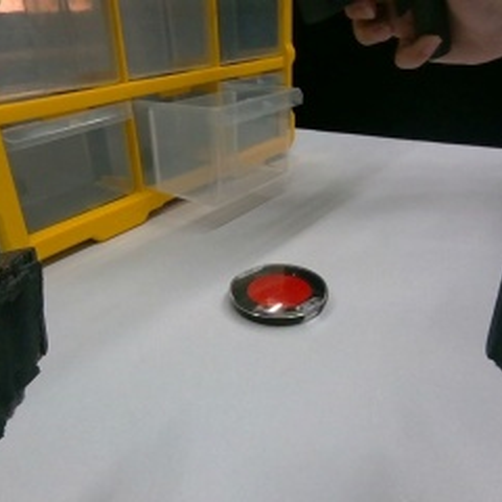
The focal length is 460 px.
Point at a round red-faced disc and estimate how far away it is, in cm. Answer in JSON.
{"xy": [277, 291], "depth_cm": 28.5}
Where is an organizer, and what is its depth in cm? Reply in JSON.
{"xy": [124, 99], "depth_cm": 37.7}
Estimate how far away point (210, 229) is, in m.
0.399
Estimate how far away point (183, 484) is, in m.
0.178
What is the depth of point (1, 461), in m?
0.192
